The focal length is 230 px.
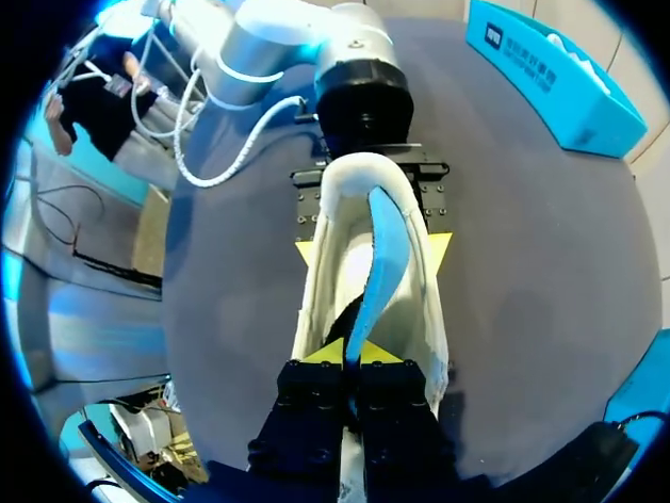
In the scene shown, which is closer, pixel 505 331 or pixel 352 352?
pixel 352 352

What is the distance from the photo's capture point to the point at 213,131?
33.1 cm

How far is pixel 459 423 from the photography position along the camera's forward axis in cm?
14.4

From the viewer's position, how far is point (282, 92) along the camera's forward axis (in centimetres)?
31.4

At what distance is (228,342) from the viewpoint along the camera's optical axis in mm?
219

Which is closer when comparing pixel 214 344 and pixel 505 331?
pixel 505 331

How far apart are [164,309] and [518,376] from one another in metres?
0.46

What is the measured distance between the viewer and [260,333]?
213mm

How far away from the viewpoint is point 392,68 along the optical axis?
110 millimetres

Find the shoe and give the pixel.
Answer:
(425, 298)

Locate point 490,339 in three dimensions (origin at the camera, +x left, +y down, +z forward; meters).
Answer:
(-0.144, 0.083, 0.161)

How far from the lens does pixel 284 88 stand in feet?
1.04

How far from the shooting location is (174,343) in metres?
0.24

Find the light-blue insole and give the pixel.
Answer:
[387, 252]

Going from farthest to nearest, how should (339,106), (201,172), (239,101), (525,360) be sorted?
(201,172) > (239,101) > (525,360) > (339,106)

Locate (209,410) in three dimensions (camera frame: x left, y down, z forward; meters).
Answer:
(0.170, 0.204, 0.203)

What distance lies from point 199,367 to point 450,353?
0.947 ft

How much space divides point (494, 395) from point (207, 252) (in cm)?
36.7

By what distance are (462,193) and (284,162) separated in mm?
212
